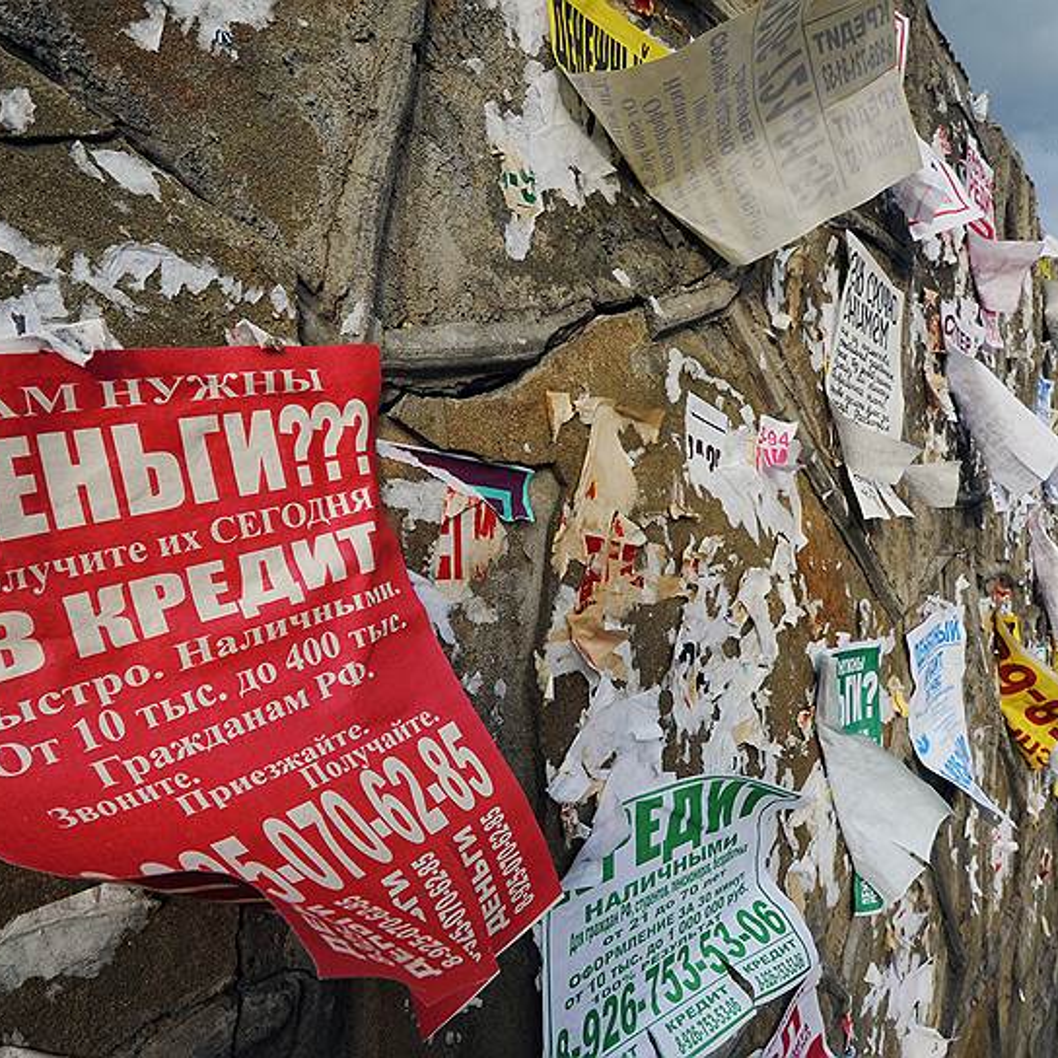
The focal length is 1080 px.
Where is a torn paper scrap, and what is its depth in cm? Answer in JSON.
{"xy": [868, 382], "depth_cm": 89.0}
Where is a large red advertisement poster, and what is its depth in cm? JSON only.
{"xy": [181, 644], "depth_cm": 43.9}
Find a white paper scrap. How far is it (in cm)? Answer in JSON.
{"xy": [55, 942], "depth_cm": 43.5}
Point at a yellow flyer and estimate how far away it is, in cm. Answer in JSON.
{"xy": [1035, 697], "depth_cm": 123.9}
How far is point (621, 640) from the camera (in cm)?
61.8
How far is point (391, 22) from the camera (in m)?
0.52
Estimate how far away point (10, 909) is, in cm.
42.6
